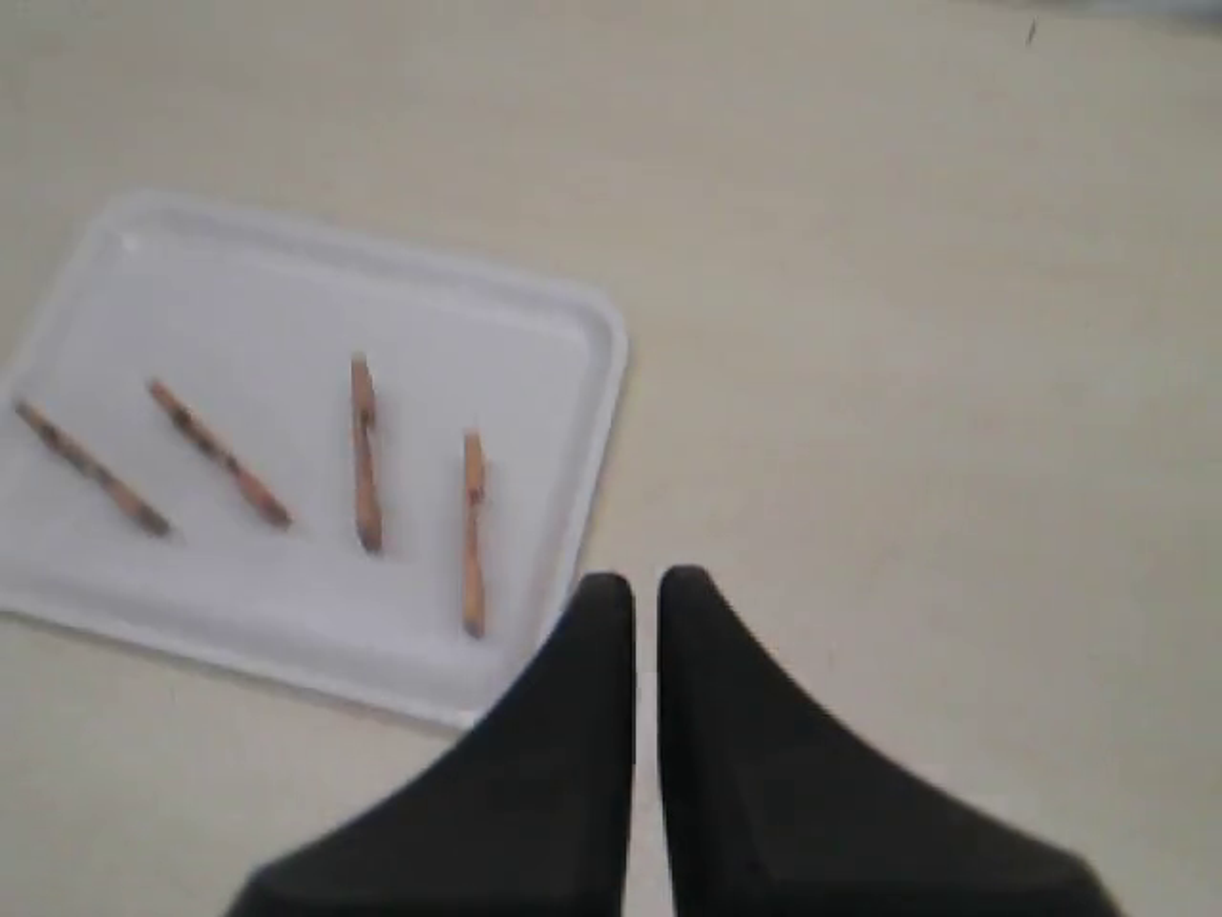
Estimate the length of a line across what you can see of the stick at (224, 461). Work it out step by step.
Actual span ≈ 8.7 cm
Edge pixels: (147, 383), (287, 524)
Apparent span = √((287 − 147)² + (524 − 383)²) = 199 px
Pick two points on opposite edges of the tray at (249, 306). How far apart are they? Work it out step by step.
Actual span ≈ 20.9 cm
Edge pixels: (239, 669), (348, 234)
Apparent span = √((348 − 239)² + (669 − 234)²) = 448 px
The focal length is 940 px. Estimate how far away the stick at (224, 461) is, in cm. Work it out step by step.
Distance from the camera = focal length × actual span ÷ apparent span = 940 × 8.7 ÷ 199 = 41.1 cm
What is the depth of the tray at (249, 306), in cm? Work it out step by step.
Distance from the camera = focal length × actual span ÷ apparent span = 940 × 20.9 ÷ 448 = 43.9 cm
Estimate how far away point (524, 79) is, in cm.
52.1
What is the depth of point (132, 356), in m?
0.438
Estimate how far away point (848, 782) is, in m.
0.068
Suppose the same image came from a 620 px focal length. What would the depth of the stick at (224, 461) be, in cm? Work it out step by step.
Distance from the camera = focal length × actual span ÷ apparent span = 620 × 8.7 ÷ 199 = 27.1 cm
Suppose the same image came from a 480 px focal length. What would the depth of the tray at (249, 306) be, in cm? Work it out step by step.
Distance from the camera = focal length × actual span ÷ apparent span = 480 × 20.9 ÷ 448 = 22.4 cm
